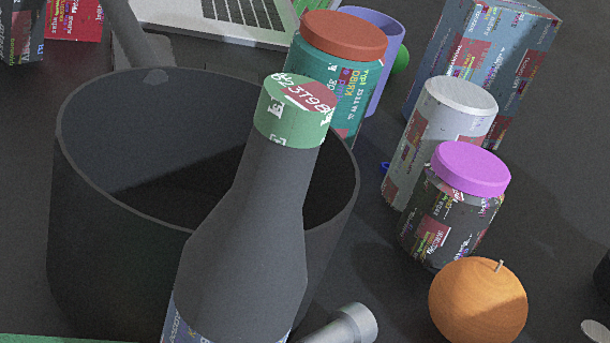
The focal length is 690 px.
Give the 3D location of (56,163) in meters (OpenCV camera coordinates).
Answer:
(-0.151, -0.005, 0.407)

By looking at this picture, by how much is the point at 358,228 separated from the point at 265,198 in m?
0.341

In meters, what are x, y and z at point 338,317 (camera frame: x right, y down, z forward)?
(0.022, 0.101, 0.481)

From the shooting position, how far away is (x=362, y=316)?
1.565ft

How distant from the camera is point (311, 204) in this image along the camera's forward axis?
52.8 centimetres

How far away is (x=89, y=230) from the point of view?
15.24 inches

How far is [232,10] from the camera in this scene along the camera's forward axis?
928 mm

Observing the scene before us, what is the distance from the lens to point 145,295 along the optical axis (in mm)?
392

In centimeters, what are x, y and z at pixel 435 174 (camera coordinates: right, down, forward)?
(10.4, 0.2, 56.8)

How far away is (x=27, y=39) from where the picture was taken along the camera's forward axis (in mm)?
671

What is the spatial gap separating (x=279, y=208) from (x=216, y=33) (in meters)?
0.609

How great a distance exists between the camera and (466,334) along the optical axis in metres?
0.496

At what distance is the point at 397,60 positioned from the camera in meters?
0.897

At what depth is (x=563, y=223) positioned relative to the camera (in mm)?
725
